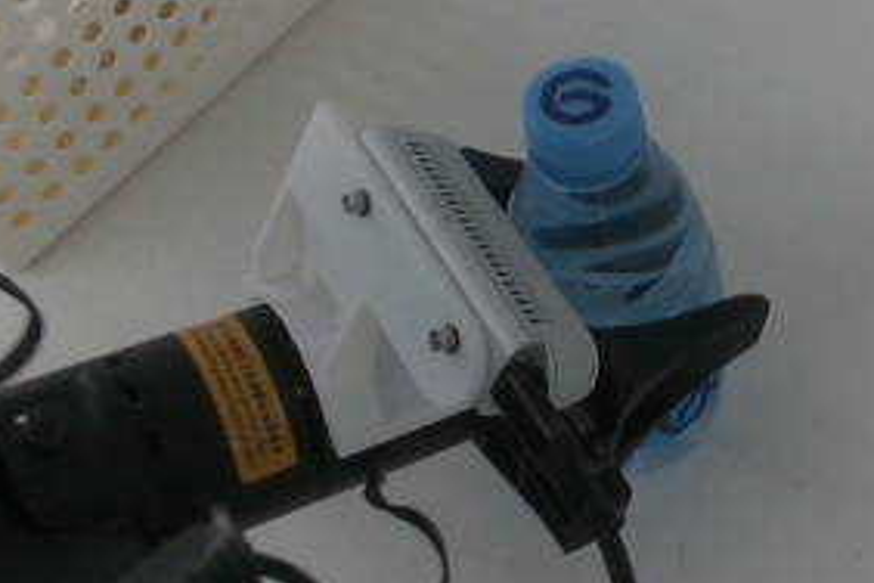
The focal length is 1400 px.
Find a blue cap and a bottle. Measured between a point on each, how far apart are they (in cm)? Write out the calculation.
Blue cap: pixel (584, 97), depth ≈ 35.5 cm
Bottle: pixel (602, 200), depth ≈ 36.9 cm
Difference in the image plane ≈ 2.6 cm
Depth difference = 36.9 - 35.5 = 1.4 cm
Straight-line distance = √(difference in the image plane² + depth difference²) = √(2.6² + 1.4²) = 3.0 cm
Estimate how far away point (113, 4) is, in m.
0.516
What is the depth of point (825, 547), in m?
0.458
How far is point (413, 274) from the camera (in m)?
0.322
